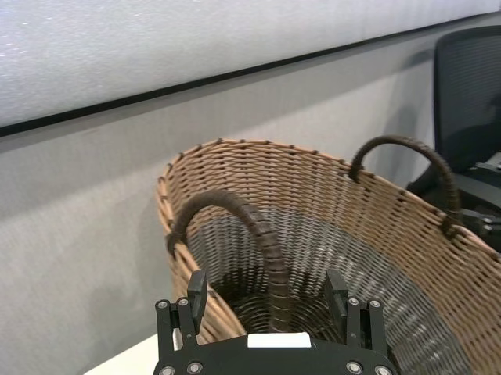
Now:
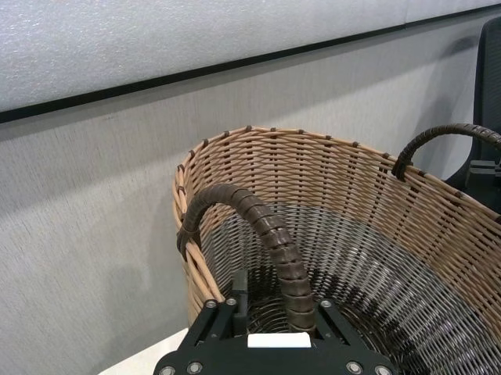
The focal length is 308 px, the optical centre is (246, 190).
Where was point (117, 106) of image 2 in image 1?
[97, 121]
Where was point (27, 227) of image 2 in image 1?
[13, 235]
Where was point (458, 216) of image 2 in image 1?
[403, 211]
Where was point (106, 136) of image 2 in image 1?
[88, 148]
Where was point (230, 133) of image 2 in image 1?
[203, 146]
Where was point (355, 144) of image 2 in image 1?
[315, 152]
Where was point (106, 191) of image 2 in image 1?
[88, 200]
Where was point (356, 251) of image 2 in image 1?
[324, 248]
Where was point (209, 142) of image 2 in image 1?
[185, 155]
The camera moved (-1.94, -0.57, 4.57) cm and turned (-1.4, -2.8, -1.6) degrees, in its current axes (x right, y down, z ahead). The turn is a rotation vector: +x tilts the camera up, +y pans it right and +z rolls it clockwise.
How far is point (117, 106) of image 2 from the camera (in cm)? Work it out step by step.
Match in image 1: (97, 121)
Lens distortion: small
With the camera's turn undone = (97, 121) rotated by (1.4, 2.8, 1.6) degrees = (116, 111)
Parallax in y = 111 - 106 = 5 px, too small to triangulate
Depth by eye ~ 40.7 cm
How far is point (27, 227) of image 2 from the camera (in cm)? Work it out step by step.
Match in image 1: (13, 235)
Lens distortion: small
With the camera's turn undone = (13, 235) rotated by (1.4, 2.8, 1.6) degrees = (35, 220)
Parallax in x = 35 - 27 = 8 px, too small to triangulate
Depth by eye ~ 40.4 cm
